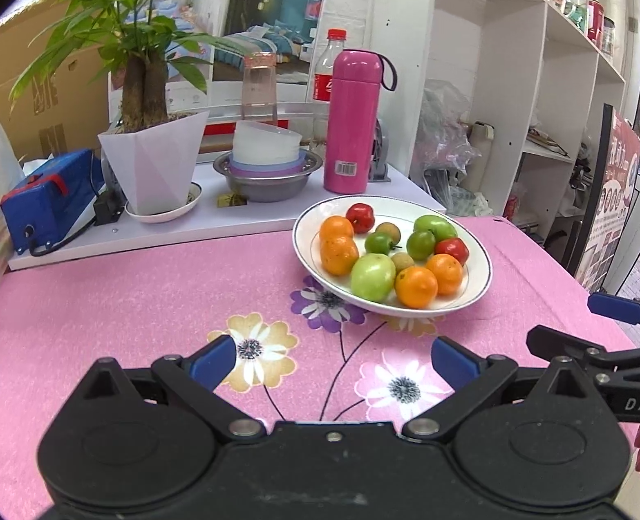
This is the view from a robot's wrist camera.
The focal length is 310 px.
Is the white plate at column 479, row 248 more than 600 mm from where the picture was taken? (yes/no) No
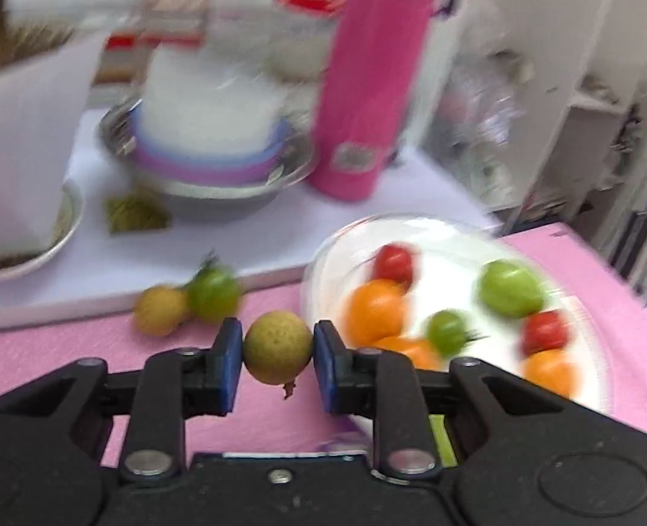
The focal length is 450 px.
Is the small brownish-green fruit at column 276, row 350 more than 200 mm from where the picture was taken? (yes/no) No
